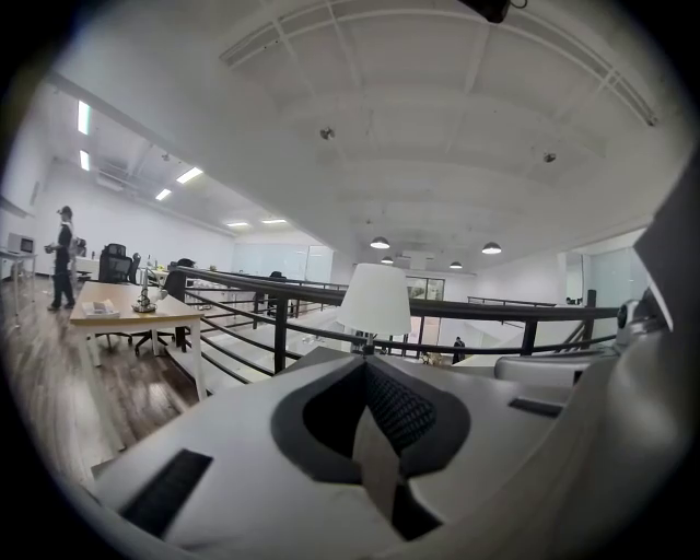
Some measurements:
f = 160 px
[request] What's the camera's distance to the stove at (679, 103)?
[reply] not in view
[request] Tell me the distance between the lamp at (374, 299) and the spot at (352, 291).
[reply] around 5.9 centimetres
